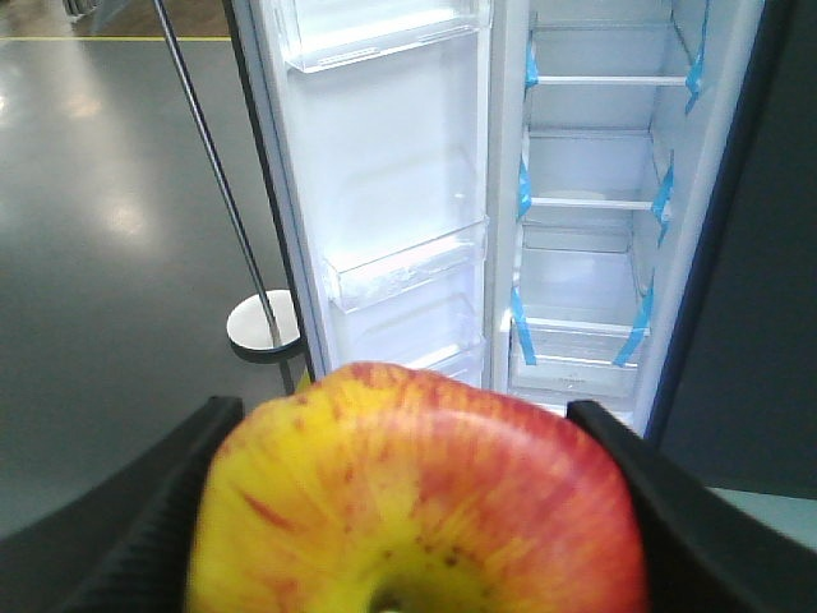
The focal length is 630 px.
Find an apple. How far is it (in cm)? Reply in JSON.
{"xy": [387, 488], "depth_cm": 8.4}
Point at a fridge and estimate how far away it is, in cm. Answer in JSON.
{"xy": [492, 171], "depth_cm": 103.8}
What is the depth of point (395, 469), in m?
0.09
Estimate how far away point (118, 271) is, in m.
2.31
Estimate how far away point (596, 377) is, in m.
1.49
